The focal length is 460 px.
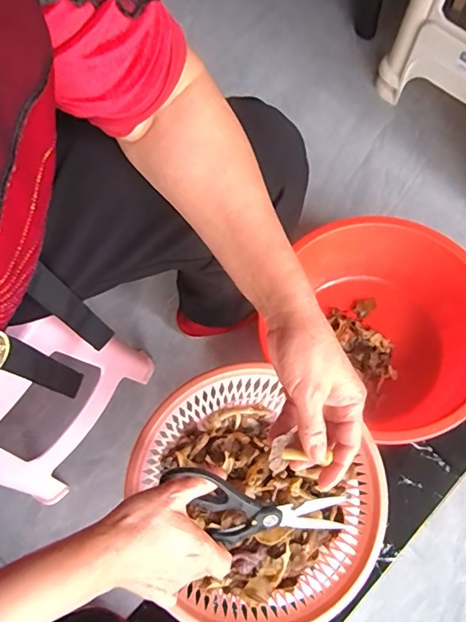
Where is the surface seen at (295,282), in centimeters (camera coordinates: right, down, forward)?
(4.8, -2.1, 35.1)

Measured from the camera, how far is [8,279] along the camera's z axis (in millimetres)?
297

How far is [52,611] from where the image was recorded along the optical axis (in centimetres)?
31.3

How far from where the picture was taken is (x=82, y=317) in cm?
53.2

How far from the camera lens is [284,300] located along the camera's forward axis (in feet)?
1.16

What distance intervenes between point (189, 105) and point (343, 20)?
0.98 meters

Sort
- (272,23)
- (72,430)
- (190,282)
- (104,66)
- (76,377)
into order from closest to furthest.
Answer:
(104,66) < (76,377) < (190,282) < (72,430) < (272,23)

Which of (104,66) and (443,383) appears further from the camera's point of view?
(443,383)

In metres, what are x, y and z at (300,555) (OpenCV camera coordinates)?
(0.076, 0.278, 0.491)

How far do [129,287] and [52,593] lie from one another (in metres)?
0.64

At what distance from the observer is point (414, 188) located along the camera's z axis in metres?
0.97

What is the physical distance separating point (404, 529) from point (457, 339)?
33.6 centimetres

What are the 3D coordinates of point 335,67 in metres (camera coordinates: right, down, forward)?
(0.239, -0.557, 1.102)

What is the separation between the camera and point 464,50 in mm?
853

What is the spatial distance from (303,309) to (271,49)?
100.5cm

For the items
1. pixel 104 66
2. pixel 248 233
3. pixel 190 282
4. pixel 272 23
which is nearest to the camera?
pixel 104 66

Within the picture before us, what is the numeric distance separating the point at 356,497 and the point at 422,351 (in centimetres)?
38.5

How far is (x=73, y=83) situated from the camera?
312 millimetres

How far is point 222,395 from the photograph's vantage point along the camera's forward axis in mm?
560

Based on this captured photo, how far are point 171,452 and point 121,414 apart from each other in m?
0.32

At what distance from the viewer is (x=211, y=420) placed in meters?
0.57

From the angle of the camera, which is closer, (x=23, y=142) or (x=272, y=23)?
(x=23, y=142)

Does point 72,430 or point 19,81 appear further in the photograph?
point 72,430
